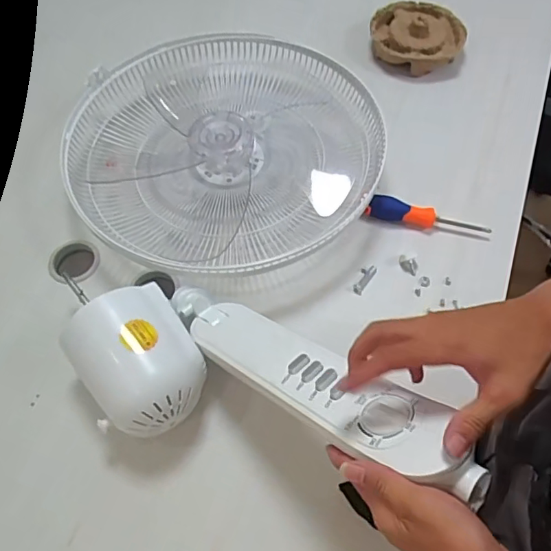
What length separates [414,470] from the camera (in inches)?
15.12

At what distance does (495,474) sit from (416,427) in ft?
0.270

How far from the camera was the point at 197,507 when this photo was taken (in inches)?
21.99

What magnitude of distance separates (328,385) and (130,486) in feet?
0.861

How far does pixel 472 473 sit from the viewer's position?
1.281 feet

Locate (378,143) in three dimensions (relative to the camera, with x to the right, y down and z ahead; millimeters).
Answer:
(143, -183, 724)

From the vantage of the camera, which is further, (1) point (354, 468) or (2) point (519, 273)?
(2) point (519, 273)

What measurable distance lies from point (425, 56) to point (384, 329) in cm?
61.1

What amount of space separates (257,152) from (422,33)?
374 mm

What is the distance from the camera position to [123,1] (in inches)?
70.84

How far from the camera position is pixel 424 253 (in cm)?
71.6

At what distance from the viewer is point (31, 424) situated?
600 millimetres

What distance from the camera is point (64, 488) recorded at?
1.852 ft

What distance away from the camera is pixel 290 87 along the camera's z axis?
84.7 cm

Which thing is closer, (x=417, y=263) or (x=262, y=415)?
(x=262, y=415)

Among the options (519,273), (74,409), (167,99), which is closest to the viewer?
(74,409)

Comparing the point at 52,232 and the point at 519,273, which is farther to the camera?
the point at 519,273

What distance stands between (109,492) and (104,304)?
0.204 metres

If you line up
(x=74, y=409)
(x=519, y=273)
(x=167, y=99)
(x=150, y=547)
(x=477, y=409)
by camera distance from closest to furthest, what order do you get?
(x=477, y=409)
(x=150, y=547)
(x=74, y=409)
(x=167, y=99)
(x=519, y=273)

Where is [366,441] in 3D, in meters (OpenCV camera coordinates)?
(0.074, 0.134, 0.422)

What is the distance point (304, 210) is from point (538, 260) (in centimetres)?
105.9

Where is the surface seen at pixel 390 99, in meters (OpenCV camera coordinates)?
(0.188, -0.286, 0.850)

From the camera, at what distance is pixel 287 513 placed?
546 millimetres
